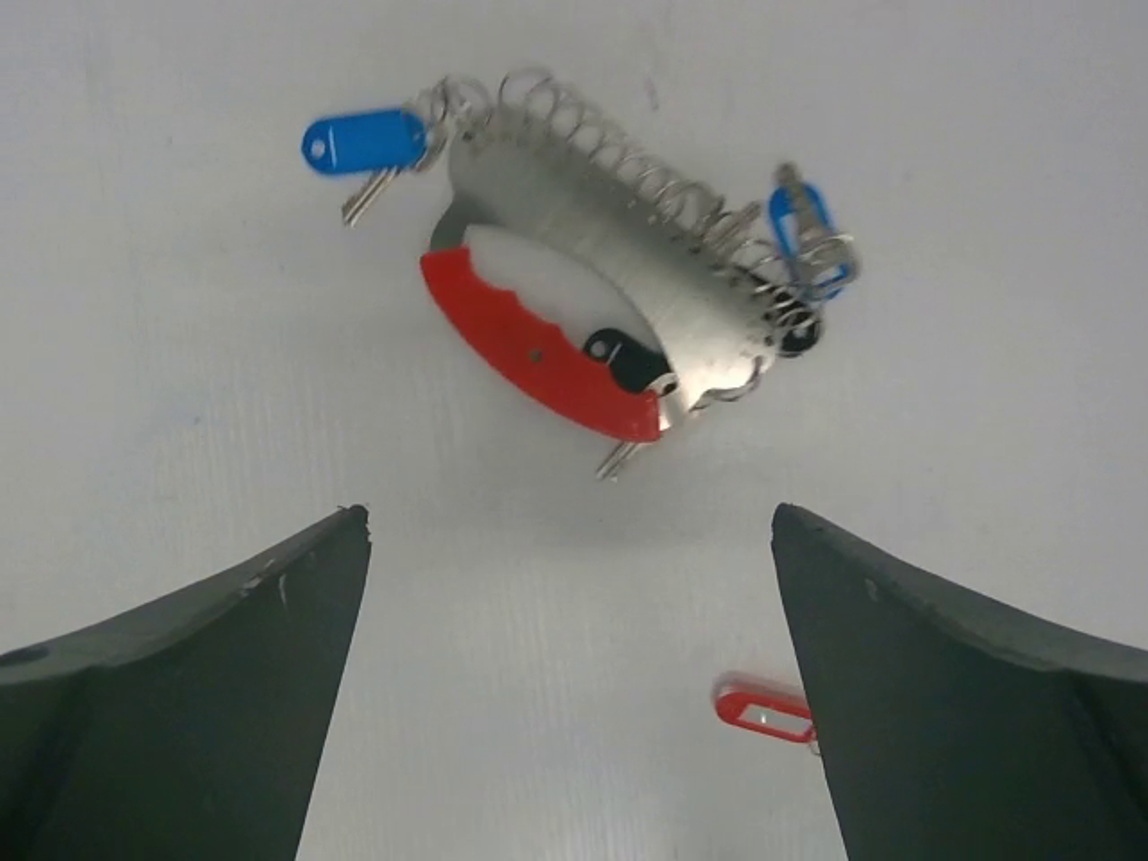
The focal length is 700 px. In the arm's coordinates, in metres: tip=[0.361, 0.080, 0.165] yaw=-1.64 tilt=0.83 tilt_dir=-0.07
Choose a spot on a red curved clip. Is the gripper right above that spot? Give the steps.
Red curved clip: at (524, 348)
Where the gripper would land: (575, 463)
Error right in the picture ≈ -0.020 m
Error up in the picture ≈ 0.046 m
Picture right, in the arm's axes = (cos(yaw), sin(yaw)) = (cos(-1.64), sin(-1.64)) = (-0.069, -0.998)
Picture up, in the arm's axes = (-sin(yaw), cos(yaw)) = (0.998, -0.069)
Move = error right × picture right + error up × picture up = -0.020 × (-0.069, -0.998) + 0.046 × (0.998, -0.069) = (0.047, 0.017) m
New position = tip + move = (0.361, 0.080) + (0.047, 0.017) = (0.408, 0.097) m
Length of the move = √(0.047² + 0.017²) = 0.050 m
Lined up (within 0.02 m)? 0.050 ≥ 0.02, so no
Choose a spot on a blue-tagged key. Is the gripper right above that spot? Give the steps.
Blue-tagged key: at (368, 142)
Where the gripper would land: (575, 463)
Error right in the picture ≈ -0.080 m
Error up in the picture ≈ 0.126 m
Picture right, in the arm's axes = (cos(yaw), sin(yaw)) = (cos(-1.64), sin(-1.64)) = (-0.069, -0.998)
Picture up, in the arm's axes = (-sin(yaw), cos(yaw)) = (0.998, -0.069)
Move = error right × picture right + error up × picture up = -0.080 × (-0.069, -0.998) + 0.126 × (0.998, -0.069) = (0.131, 0.071) m
New position = tip + move = (0.361, 0.080) + (0.131, 0.071) = (0.492, 0.151) m
Length of the move = √(0.131² + 0.071²) = 0.149 m
Lined up (within 0.02 m)? 0.149 ≥ 0.02, so no
